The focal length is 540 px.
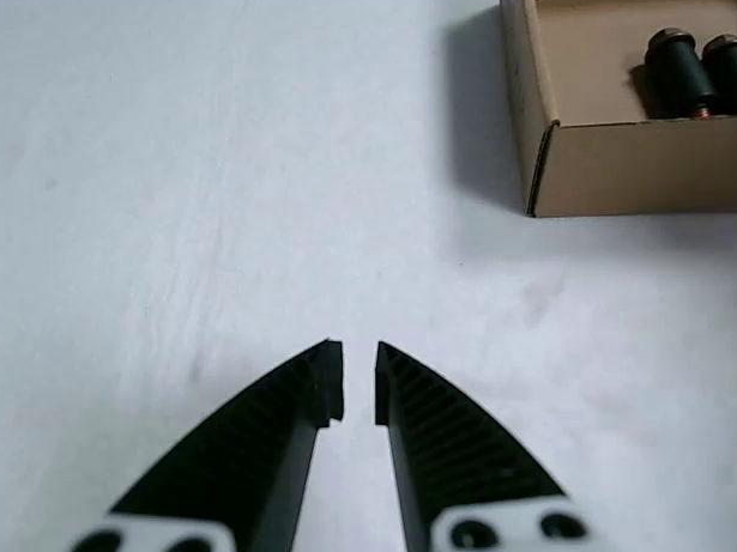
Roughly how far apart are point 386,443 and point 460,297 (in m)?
0.060

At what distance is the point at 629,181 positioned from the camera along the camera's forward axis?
7.62 inches

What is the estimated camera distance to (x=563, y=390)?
177 millimetres

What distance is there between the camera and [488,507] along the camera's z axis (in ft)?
0.252

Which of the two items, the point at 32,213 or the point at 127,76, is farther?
the point at 127,76

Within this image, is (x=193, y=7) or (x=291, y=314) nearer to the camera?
(x=291, y=314)

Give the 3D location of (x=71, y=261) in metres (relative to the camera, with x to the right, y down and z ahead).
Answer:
(-0.126, -0.006, 0.231)

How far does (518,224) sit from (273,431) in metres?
0.147

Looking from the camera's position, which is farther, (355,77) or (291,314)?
(355,77)

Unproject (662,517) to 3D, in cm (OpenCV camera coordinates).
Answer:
(8.4, 6.9, 15.4)

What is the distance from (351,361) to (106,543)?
124 mm

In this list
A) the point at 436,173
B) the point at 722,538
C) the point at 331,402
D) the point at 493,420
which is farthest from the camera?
the point at 436,173

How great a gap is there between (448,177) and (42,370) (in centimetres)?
17.8

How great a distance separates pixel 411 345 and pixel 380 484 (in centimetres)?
4.8

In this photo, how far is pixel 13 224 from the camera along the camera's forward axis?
0.810 feet

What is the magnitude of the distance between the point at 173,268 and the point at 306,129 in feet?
0.299

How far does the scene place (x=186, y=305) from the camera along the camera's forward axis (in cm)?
21.3

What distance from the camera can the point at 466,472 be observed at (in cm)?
8.7

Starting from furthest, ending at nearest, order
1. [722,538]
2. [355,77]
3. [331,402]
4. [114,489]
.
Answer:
[355,77] > [114,489] > [722,538] > [331,402]

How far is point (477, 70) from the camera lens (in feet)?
0.874

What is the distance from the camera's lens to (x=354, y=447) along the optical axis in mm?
176

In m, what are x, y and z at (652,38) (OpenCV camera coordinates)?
(0.126, -0.105, 0.239)

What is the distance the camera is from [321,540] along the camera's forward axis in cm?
16.3
